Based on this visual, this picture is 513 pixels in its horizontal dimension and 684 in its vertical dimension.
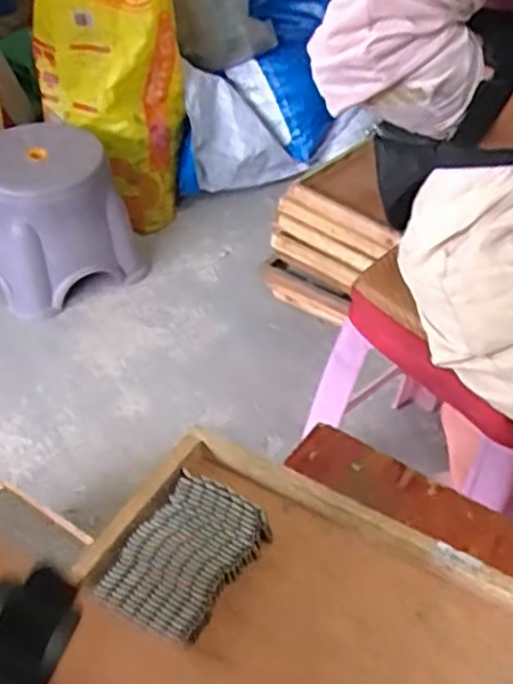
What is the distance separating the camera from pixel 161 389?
1328 mm

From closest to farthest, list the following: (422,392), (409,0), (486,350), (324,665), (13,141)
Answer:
(324,665), (409,0), (486,350), (422,392), (13,141)

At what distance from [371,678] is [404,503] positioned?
17.3 cm

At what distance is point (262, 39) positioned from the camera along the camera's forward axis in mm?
1829

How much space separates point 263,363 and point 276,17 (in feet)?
2.870

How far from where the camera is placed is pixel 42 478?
1189mm

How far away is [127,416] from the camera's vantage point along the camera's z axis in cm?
129.0

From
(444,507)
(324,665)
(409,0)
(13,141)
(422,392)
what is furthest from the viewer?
(13,141)

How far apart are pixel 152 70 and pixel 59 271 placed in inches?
18.06

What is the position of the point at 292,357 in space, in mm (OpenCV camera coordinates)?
(69, 33, 1444)

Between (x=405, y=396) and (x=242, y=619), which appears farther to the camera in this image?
(x=405, y=396)

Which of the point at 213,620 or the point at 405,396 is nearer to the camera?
the point at 213,620

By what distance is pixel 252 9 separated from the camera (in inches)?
70.52

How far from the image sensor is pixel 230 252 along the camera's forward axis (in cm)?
164.8

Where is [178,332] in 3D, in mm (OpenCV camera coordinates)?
(-154, -16, 1473)

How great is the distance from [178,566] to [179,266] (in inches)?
49.04

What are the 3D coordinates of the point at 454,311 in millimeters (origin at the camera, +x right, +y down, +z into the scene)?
(194, -27, 740)

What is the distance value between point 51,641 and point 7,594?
0.027 m

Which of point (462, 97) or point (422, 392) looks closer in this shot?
point (462, 97)

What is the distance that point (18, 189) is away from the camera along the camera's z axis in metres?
1.349

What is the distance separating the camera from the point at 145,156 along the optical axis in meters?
1.662

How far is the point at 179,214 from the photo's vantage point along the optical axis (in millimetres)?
1725

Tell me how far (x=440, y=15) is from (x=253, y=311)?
1.021m
